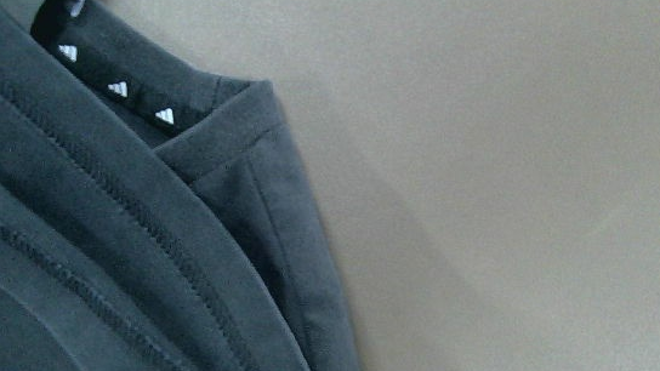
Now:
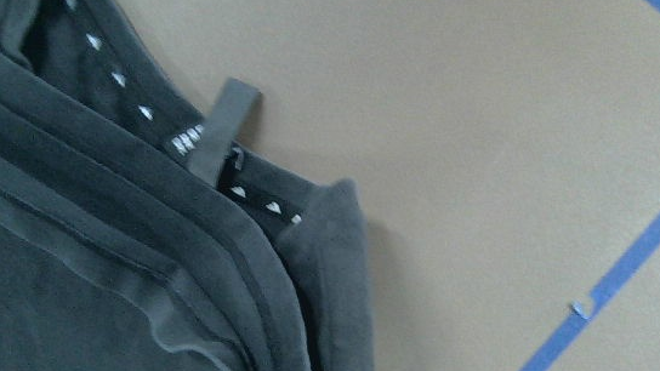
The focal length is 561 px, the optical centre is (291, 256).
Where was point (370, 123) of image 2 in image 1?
[443, 142]
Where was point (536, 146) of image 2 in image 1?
out of view
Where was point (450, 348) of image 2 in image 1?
out of view
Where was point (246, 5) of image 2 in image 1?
out of view
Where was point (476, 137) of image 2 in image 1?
[582, 189]
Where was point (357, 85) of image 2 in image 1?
[434, 89]
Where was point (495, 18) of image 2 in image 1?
[631, 38]
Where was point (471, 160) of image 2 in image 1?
[571, 219]
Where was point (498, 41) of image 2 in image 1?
[630, 68]
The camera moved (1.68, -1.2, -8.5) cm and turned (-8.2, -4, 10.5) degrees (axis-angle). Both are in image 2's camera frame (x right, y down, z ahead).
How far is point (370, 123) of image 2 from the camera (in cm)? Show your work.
Match in image 1: (443, 142)
Lens distortion: small
Corrected for the turn = (443, 142) rotated by (8.2, 4, -10.5) degrees = (461, 20)
Disparity in y = 20 - 123 = -103 px
Pixels from centre = 20 - 256 = -236 px
Depth = (focal length × move down - pixels from centre × move ahead) / disparity = (561 × (-1.2) - (-236) × (-8.5)) / (-103) = (-673.2 - 2006) / (-103) = -2679.2 / (-103) = 26.0 cm
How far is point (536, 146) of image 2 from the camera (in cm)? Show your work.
Match in image 1: out of view, so can't triangulate
Depth by eye ≈ 25.8 cm
